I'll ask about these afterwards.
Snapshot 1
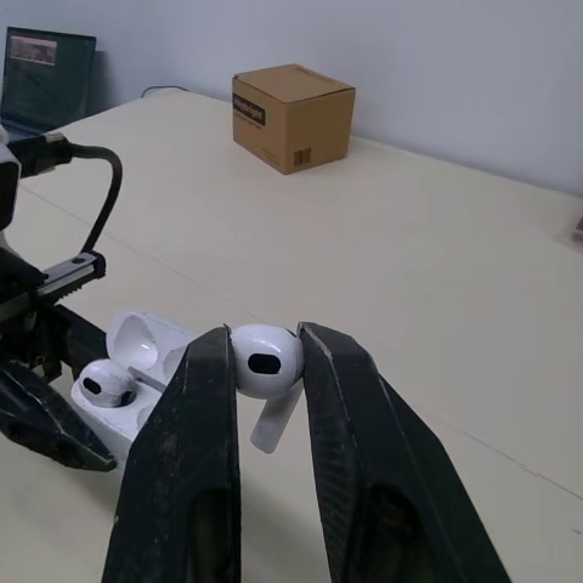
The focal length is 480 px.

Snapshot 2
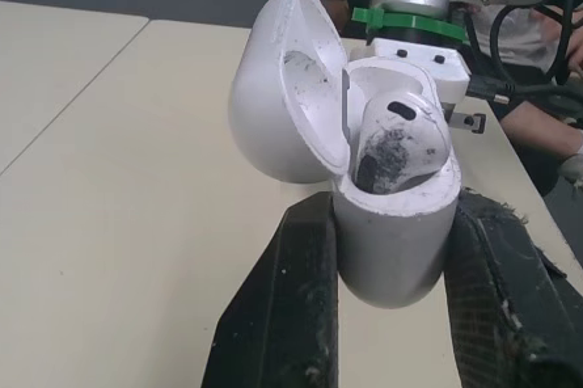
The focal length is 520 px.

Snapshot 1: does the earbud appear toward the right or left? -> Left
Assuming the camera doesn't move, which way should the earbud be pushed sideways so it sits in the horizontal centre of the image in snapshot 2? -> Left
